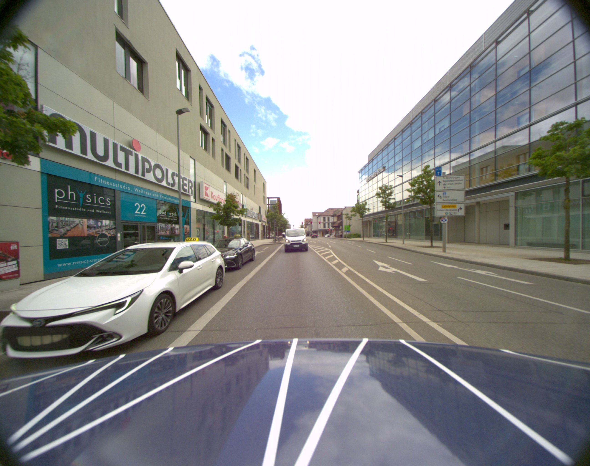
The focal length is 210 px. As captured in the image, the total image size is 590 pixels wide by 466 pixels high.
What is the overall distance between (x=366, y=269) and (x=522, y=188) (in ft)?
43.1

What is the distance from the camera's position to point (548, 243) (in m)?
13.8

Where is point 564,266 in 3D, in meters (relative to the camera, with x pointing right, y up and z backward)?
(11.68, -1.36, -9.02)

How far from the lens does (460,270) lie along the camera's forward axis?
30.0 feet

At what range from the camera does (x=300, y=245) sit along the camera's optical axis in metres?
16.8

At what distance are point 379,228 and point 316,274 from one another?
35.9 m

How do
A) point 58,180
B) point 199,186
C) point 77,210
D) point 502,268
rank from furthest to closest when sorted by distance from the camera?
point 199,186 > point 502,268 > point 77,210 > point 58,180

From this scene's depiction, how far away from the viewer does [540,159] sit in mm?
10564

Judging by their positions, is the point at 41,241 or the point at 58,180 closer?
the point at 41,241

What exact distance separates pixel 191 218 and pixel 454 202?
19.5m

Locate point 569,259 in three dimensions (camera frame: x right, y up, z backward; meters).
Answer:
(14.43, -1.25, -10.94)

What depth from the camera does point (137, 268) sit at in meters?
4.67

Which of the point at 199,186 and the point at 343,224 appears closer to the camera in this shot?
the point at 199,186

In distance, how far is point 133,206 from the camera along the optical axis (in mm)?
10975

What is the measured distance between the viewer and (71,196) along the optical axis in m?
7.95

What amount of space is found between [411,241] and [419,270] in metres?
23.1

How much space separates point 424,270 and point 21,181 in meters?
14.8

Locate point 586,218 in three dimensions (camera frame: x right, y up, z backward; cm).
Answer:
(1668, 97, -1189)

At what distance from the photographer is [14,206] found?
6.29 metres

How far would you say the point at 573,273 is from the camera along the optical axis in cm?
784

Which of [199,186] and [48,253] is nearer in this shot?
[48,253]

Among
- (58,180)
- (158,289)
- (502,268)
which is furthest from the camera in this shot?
(502,268)

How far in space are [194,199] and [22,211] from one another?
39.2 feet
